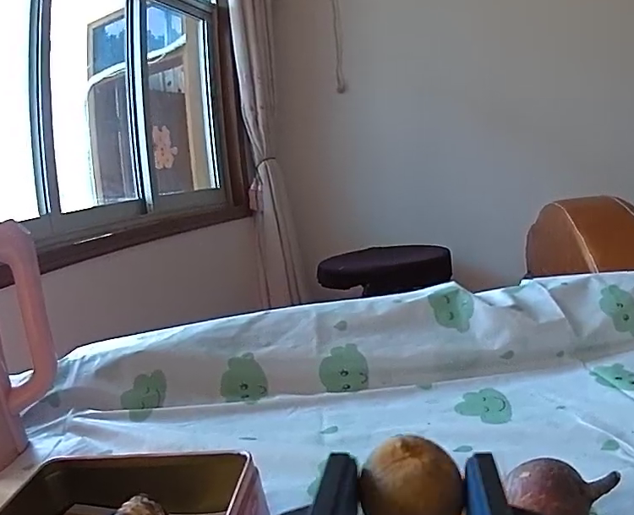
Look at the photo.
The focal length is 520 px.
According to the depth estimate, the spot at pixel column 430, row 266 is 2.13 m from the camera.
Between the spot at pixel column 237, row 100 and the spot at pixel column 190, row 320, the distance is 1.11 m.
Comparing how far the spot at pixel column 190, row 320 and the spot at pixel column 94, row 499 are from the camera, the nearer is the spot at pixel column 94, row 499.
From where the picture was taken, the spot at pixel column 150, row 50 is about 2.01 m away.
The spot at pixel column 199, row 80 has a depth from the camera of 2.33 m.
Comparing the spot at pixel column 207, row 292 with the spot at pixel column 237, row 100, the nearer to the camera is the spot at pixel column 207, row 292.
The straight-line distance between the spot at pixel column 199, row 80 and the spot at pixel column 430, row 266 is 1.39 m.
